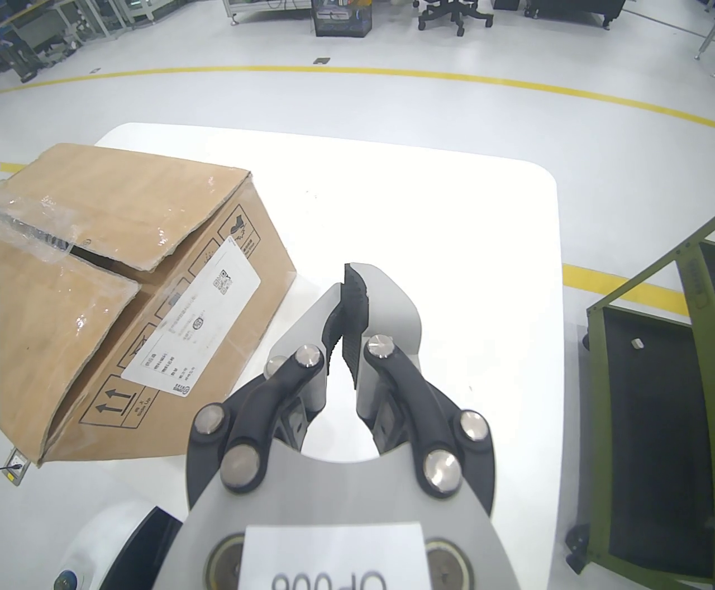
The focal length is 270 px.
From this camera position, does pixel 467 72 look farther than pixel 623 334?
Yes

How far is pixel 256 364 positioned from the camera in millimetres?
301

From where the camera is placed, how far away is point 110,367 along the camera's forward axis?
162mm

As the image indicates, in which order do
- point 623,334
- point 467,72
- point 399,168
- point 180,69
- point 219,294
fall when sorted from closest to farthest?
point 219,294 → point 399,168 → point 623,334 → point 467,72 → point 180,69

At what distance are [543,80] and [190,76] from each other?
105.46 inches

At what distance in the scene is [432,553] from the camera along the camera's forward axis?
46mm

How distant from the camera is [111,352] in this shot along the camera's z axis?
16.2 centimetres

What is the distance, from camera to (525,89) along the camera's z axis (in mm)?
1606

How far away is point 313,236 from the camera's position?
39.2cm

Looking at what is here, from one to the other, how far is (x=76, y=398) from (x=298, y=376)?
0.169 meters

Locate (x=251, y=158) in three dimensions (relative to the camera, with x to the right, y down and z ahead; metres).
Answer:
(-0.183, -0.235, 0.499)

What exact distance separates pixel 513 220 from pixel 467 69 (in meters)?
2.082

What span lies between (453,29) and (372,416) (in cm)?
314.1

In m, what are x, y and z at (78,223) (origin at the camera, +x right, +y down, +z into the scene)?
(-0.219, -0.049, 0.206)

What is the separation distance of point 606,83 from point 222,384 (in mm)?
2739

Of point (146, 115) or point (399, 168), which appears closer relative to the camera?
point (399, 168)

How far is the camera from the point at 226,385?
27.5 centimetres

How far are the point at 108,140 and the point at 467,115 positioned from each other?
5.532 feet

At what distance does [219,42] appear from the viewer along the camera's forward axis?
7.928 feet

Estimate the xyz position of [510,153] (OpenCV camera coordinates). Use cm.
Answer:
(83.7, -67.3, 133.2)

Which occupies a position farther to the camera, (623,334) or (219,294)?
(623,334)

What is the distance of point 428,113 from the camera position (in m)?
1.554

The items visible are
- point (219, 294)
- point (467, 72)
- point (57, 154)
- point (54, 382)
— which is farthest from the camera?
point (467, 72)
